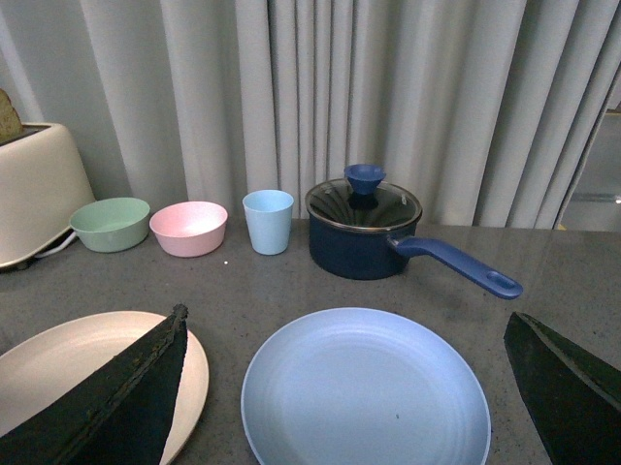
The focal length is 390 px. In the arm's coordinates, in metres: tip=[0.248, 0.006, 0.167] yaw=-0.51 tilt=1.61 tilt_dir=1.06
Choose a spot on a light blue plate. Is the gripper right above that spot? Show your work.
Light blue plate: pixel (364, 392)
Going straight down, the gripper lands: below the image
Offset right in the image ≈ 0.041 m
Offset up in the image ≈ 0.189 m
Image right, in the arm's axes = (cos(yaw), sin(yaw)) = (cos(-0.51), sin(-0.51)) = (0.873, -0.488)
Image up, in the arm's axes = (-sin(yaw), cos(yaw)) = (0.488, 0.873)
Move = offset right × image right + offset up × image up = 0.041 × (0.873, -0.488) + 0.189 × (0.488, 0.873) = (0.128, 0.145) m
Target = tip + move = (0.248, 0.006) + (0.128, 0.145) = (0.376, 0.151) m
Distance to move = √(0.128² + 0.145²) = 0.193 m
Lined up (within 0.02 m)? 0.193 ≥ 0.02, so no
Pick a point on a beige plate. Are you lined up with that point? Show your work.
Beige plate: pixel (58, 372)
Going straight down, the gripper lands: below the image
Offset right in the image ≈ -0.270 m
Offset up in the image ≈ 0.203 m
Image right, in the arm's axes = (cos(yaw), sin(yaw)) = (cos(-0.51), sin(-0.51)) = (0.873, -0.488)
Image up, in the arm's axes = (-sin(yaw), cos(yaw)) = (0.488, 0.873)
Move = offset right × image right + offset up × image up = -0.270 × (0.873, -0.488) + 0.203 × (0.488, 0.873) = (-0.137, 0.309) m
Target = tip + move = (0.248, 0.006) + (-0.137, 0.309) = (0.111, 0.315) m
Distance to move = √((-0.137)² + 0.309²) = 0.338 m
Lined up (within 0.02 m)? 0.338 ≥ 0.02, so no
